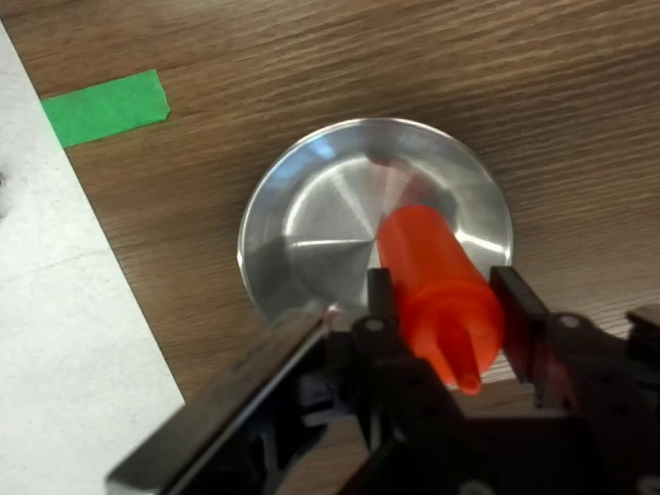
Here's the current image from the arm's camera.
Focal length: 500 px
Measured from the camera, is the bottle at (423, 255) farther than the pan at (330, 221)? (yes/no)

no

Is pixel (124, 42) less than 18 cm from the camera? (yes/no)

no

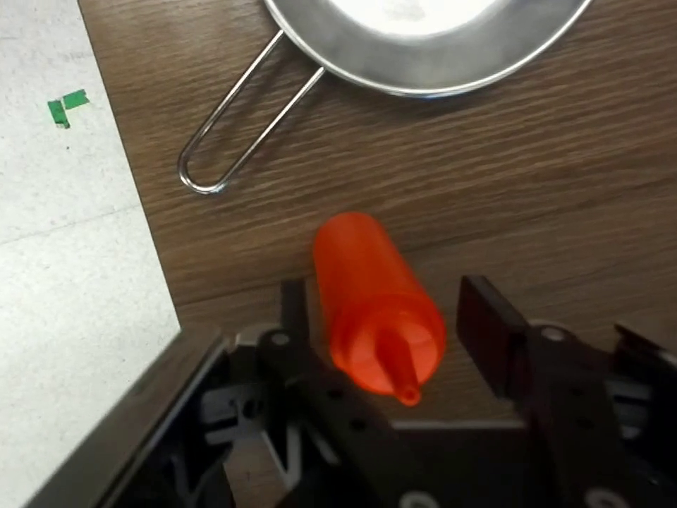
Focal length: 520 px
Measured from the camera, is pixel (261, 162) farther than the bottle at (364, 268)? (yes/no)

yes

Is pixel (501, 411) less than 40 cm from the camera? (yes/no)

yes

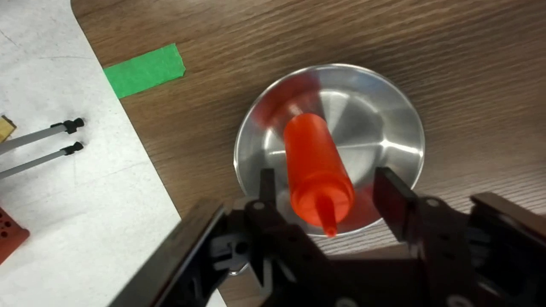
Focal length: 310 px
Measured from the camera, is the pan at (362, 110) farther than the bottle at (314, 158)? (yes/no)

yes

Is pixel (137, 57) less than 11 cm from the camera? (yes/no)

no

